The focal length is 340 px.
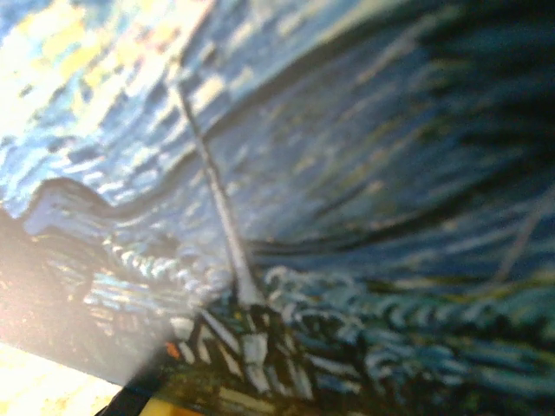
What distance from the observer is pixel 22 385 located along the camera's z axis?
0.56m
